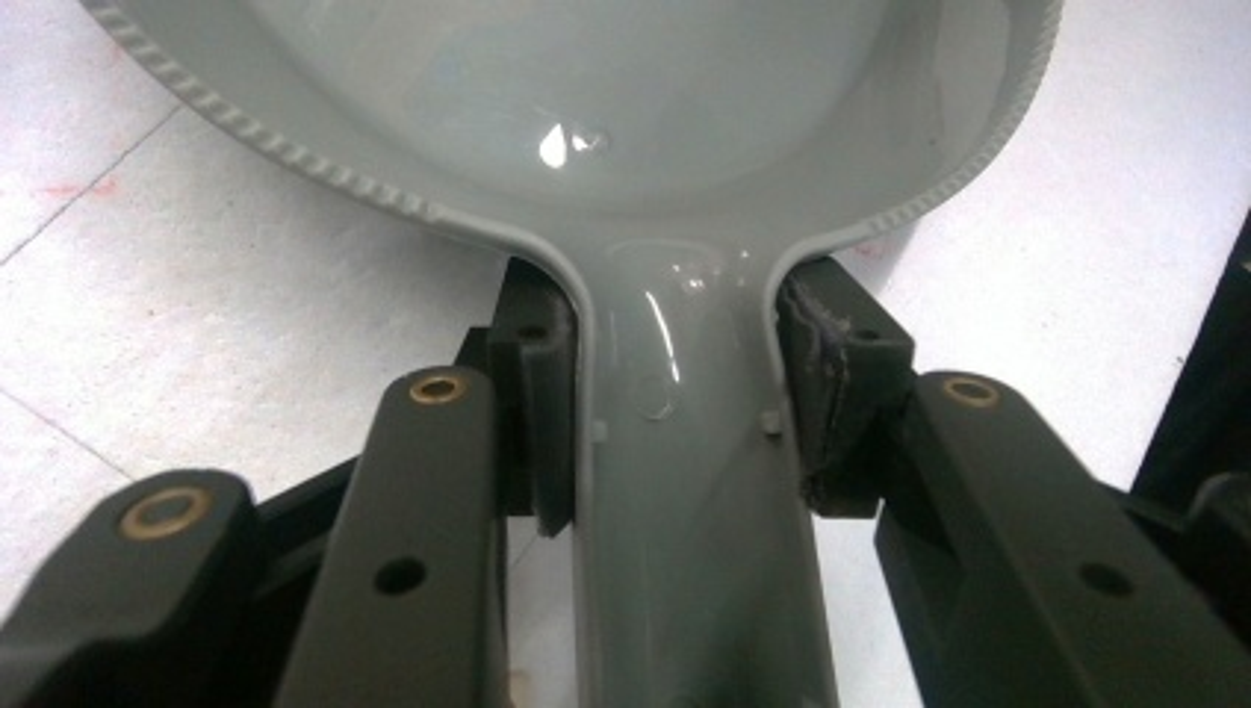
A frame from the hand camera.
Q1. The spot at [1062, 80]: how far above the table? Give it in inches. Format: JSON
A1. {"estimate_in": 0.0}

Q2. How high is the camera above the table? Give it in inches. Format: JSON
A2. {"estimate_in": 4.5}

